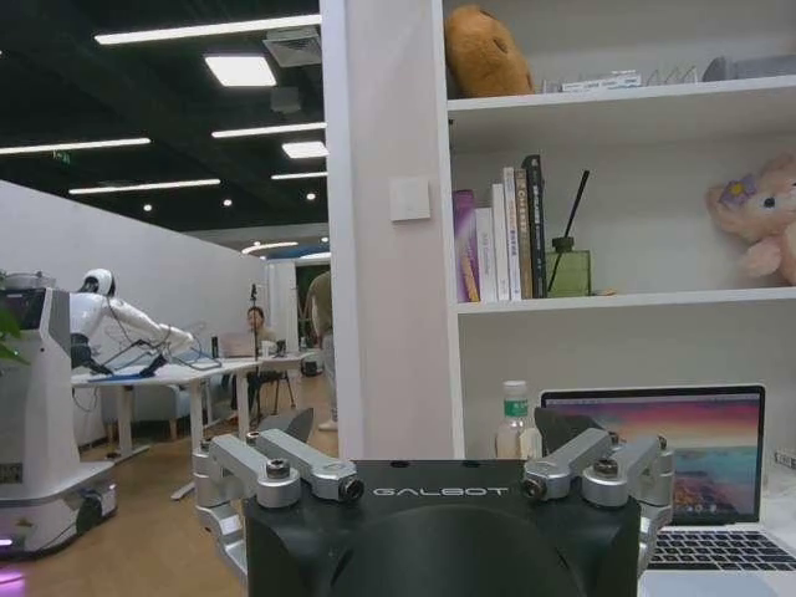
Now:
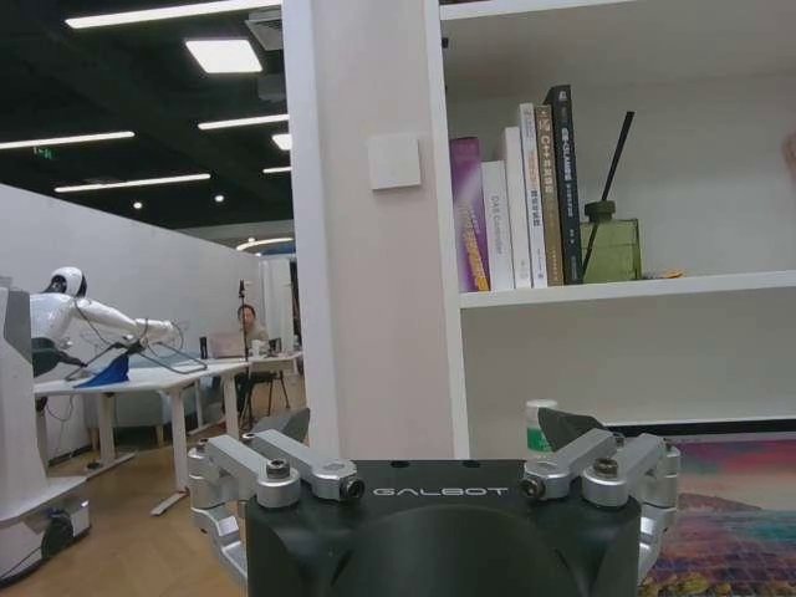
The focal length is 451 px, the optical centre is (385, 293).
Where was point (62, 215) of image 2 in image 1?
[85, 219]
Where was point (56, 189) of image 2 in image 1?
[71, 191]
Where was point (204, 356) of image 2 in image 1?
[215, 355]
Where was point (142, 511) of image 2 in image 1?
[162, 496]
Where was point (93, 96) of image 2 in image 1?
[114, 105]
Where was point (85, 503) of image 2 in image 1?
[112, 486]
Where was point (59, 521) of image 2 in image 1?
[90, 501]
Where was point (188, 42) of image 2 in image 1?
[207, 58]
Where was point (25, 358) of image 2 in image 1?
[65, 352]
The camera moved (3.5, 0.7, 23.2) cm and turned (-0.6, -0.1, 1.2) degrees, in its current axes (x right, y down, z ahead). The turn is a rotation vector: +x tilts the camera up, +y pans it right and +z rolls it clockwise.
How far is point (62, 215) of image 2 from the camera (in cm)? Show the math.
Match in image 1: (85, 219)
Lens distortion: small
With the camera's turn undone = (85, 219) rotated by (0.6, 0.1, -1.2) degrees = (84, 221)
Disparity in x = 84 - 62 = 22 px
Pixels from centre = 84 - 385 = -301 px
Depth = (focal length × move right - pixels from centre × move ahead) / disparity = (451 × 3.5 - (-301) × 23.2) / 22 = (1578.5 - (-6983.2)) / 22 = 8561.7 / 22 = 389.2 cm
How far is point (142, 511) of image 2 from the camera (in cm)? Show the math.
Match in image 1: (162, 496)
Lens distortion: small
With the camera's turn undone = (162, 496) rotated by (0.6, 0.1, -1.2) degrees = (168, 495)
Disparity in x = 168 - 142 = 26 px
Pixels from centre = 168 - 385 = -217 px
Depth = (focal length × move right - pixels from centre × move ahead) / disparity = (451 × 3.5 - (-217) × 23.2) / 26 = (1578.5 - (-5034.4)) / 26 = 6612.9 / 26 = 254.3 cm
